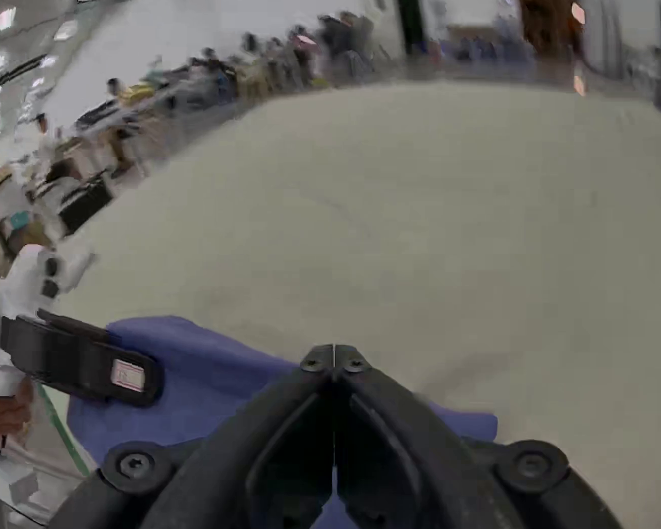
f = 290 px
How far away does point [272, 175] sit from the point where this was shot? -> ~25.5 inches
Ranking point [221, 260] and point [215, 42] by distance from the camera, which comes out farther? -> point [215, 42]
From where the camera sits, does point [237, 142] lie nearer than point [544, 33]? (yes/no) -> yes
